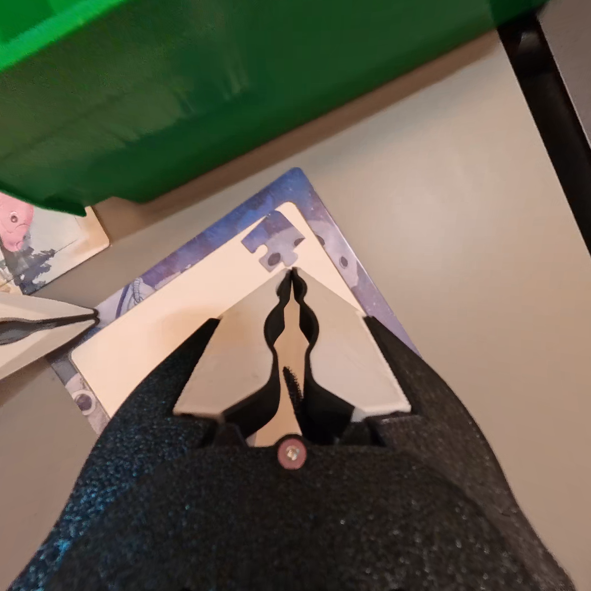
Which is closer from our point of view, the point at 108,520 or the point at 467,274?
the point at 108,520

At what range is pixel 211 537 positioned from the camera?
4.1 centimetres

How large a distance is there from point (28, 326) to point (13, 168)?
102 mm

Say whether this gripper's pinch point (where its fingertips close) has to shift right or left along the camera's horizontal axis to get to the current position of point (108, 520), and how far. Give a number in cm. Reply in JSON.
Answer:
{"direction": "left", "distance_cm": 3.1}

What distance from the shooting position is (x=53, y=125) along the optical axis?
0.261 feet

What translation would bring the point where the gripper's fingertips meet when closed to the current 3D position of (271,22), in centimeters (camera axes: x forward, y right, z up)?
(-7.5, -0.7, 7.0)

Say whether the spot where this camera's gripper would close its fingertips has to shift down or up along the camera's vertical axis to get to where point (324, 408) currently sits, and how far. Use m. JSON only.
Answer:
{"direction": "down", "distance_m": 0.047}

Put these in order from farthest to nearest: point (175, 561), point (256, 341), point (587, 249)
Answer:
point (587, 249) → point (256, 341) → point (175, 561)

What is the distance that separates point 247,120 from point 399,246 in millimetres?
108

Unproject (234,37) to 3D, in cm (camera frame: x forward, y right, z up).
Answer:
(7.7, -1.9, 8.0)

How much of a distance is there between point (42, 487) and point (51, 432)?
0.141 ft

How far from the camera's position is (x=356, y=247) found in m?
0.154

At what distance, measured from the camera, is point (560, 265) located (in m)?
0.145

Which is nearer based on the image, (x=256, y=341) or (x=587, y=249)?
(x=256, y=341)

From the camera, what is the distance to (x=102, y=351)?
6.71 inches

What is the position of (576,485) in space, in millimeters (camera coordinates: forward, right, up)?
(151, 172, -116)

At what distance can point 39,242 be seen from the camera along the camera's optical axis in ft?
0.551

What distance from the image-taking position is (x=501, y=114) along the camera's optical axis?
142 mm

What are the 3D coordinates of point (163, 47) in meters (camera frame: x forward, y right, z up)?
(0.070, -0.037, 0.070)

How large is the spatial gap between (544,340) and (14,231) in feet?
1.140

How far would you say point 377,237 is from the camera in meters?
0.152

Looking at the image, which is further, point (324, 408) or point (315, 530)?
point (324, 408)

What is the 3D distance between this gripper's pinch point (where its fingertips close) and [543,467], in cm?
19.5

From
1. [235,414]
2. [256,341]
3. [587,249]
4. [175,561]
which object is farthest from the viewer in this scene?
[587,249]

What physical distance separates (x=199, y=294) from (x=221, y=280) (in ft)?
0.057

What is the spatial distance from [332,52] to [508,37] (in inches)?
4.84

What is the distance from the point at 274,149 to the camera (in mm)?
154
